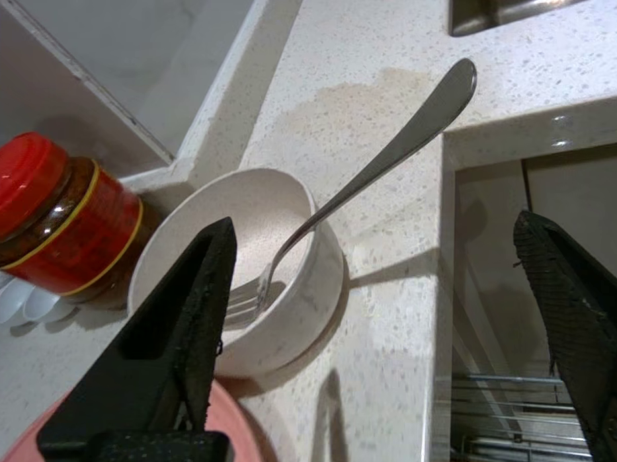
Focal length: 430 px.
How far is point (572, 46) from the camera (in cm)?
28.1
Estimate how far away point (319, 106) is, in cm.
37.2
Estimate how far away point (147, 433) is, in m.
0.062
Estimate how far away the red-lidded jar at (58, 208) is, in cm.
26.8
